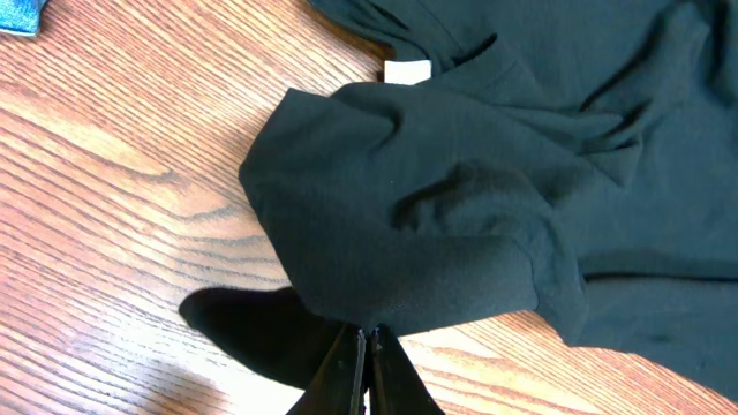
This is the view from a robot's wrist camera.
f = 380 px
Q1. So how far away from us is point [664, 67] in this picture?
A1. about 24.2 cm

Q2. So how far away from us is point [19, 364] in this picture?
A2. about 20.7 cm

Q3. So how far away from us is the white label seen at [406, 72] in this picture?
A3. about 22.6 cm

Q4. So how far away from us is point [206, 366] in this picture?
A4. about 22.7 cm

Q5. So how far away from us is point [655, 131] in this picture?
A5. about 25.5 cm

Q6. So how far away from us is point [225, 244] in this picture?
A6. about 22.5 cm

